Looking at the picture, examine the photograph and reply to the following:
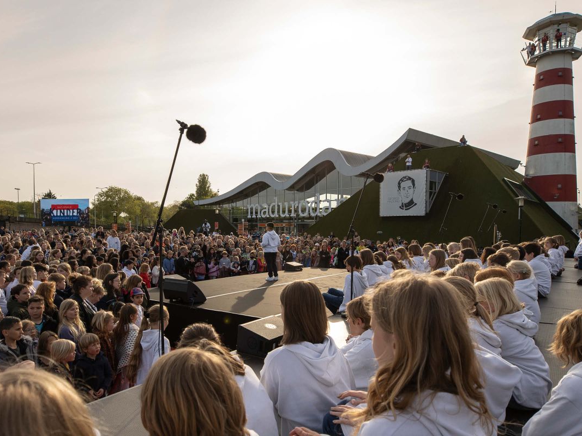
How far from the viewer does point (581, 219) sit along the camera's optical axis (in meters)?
36.2

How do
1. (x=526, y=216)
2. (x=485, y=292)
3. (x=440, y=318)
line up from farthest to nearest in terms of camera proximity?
(x=526, y=216), (x=485, y=292), (x=440, y=318)

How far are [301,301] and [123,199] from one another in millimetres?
78395

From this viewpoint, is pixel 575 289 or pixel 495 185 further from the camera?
pixel 495 185

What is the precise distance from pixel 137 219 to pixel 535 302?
200ft

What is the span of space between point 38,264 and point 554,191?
2559 centimetres

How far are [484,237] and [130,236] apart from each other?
17777 mm

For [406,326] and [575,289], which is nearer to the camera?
[406,326]

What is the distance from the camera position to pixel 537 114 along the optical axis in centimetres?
2302

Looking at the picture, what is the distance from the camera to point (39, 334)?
446cm

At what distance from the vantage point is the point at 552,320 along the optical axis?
18.8ft

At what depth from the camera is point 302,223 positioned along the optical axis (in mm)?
38229

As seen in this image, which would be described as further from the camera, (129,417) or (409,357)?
(129,417)

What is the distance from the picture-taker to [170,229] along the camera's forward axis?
124ft

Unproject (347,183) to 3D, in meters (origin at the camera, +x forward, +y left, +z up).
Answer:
(36.59, -4.95, 3.00)

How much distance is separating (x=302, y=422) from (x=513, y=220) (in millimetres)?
22587

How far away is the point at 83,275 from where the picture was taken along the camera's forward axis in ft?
18.6

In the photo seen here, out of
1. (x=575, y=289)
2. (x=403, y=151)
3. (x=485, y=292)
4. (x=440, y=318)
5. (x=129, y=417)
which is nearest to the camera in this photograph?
(x=440, y=318)

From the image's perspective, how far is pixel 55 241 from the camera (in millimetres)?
13934

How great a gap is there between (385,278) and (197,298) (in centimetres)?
542

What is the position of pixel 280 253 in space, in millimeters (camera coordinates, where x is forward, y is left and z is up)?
(15725, 422, -1374)

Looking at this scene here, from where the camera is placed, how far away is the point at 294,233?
36906 mm

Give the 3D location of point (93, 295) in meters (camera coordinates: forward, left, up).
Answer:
(5.85, 2.89, -1.13)
